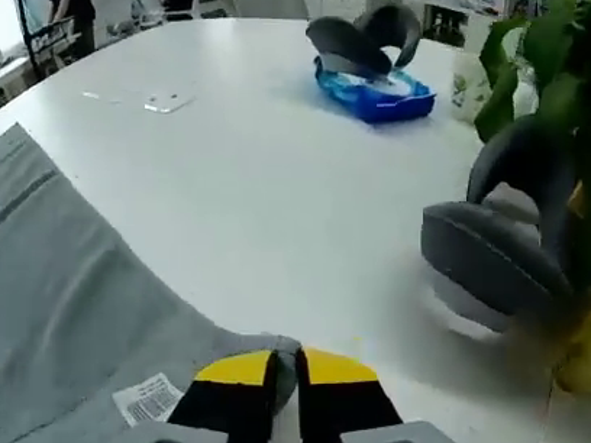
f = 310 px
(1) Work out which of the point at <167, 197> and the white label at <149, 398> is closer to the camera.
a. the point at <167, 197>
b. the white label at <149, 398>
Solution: b. the white label at <149, 398>
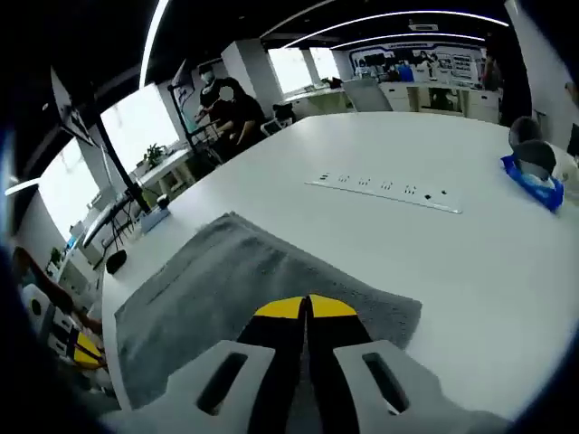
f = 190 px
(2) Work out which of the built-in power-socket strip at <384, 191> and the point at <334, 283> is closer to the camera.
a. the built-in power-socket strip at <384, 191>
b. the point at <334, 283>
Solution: b. the point at <334, 283>
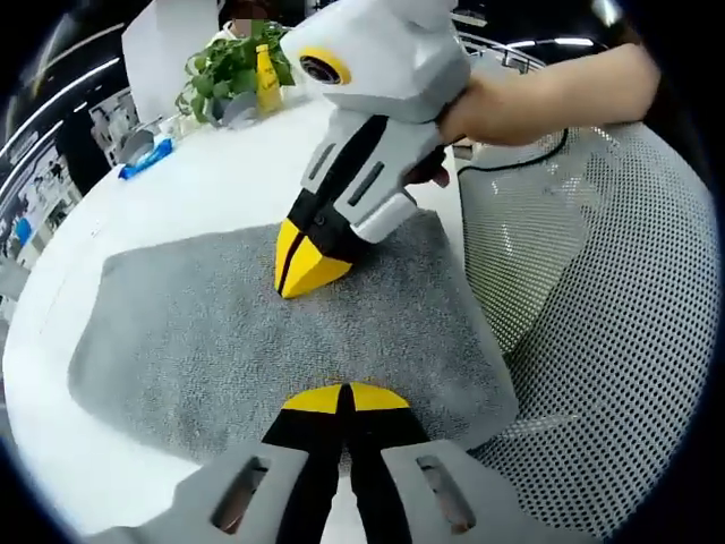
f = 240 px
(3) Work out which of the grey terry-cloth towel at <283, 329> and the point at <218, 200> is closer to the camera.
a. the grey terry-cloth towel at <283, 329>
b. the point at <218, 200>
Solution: a. the grey terry-cloth towel at <283, 329>
